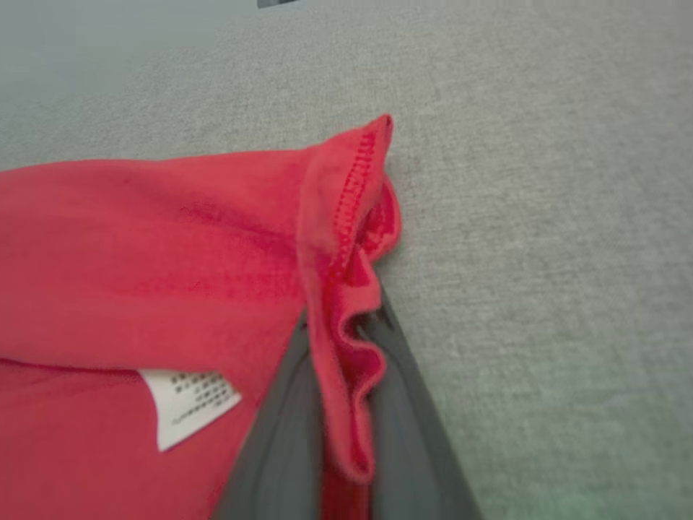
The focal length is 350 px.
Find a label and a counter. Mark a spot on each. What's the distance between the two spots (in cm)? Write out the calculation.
Label: at (190, 405), depth: about 9.2 cm
Counter: at (613, 253), depth: about 9.4 cm
Gap across the image: about 12.0 cm
Depth gap = 9.4 - 9.2 = 0.2 cm
Distance = sqrt(gap across the image^2 + depth gap^2) = sqrt(12.0^2 + 0.2^2) = 12.0 cm
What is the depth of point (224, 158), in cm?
12.9
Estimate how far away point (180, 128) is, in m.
0.164
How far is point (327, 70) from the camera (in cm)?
17.1
